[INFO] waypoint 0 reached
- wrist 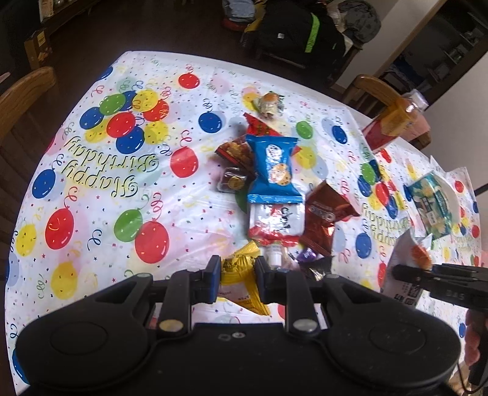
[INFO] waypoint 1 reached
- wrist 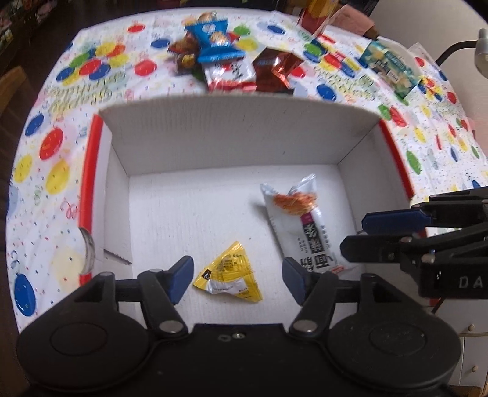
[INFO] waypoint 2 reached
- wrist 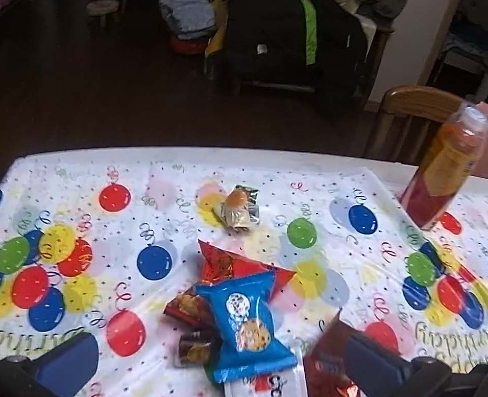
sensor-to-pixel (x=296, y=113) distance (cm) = 200.2
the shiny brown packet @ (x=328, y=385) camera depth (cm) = 29.7
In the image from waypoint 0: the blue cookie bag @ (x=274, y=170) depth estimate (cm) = 25.5
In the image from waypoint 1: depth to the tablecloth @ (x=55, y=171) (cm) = 21.8
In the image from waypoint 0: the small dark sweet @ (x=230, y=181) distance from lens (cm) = 28.1
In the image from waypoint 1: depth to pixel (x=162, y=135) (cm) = 19.0
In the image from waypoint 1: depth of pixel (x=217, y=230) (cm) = 23.6
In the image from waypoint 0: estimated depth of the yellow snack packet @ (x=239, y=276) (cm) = 14.8
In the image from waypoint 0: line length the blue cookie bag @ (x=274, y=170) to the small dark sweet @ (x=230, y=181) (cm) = 5.8
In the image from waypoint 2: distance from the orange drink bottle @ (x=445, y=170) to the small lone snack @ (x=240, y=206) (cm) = 26.4
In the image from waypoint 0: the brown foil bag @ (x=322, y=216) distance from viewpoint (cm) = 28.8
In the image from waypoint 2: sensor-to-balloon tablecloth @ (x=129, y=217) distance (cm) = 43.9
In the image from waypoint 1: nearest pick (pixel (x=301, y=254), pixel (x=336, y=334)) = pixel (x=336, y=334)
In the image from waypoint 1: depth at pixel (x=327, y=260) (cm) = 19.9
